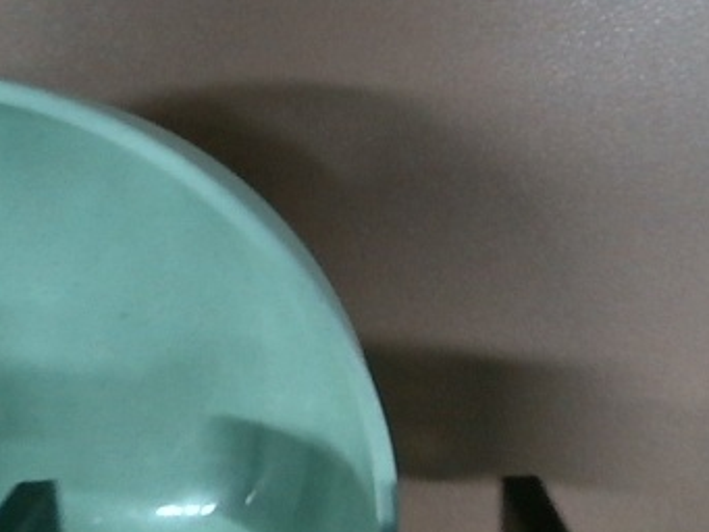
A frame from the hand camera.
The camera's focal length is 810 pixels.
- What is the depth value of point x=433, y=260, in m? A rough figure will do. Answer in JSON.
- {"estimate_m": 0.17}
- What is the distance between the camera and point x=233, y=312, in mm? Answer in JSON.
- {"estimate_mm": 167}
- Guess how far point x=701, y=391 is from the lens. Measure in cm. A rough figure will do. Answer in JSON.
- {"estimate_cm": 17}
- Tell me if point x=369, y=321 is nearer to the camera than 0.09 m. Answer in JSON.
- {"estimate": false}
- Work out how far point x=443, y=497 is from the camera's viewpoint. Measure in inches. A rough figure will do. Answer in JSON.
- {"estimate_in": 7}
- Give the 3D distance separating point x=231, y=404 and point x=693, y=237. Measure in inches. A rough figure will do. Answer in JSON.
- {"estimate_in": 4}
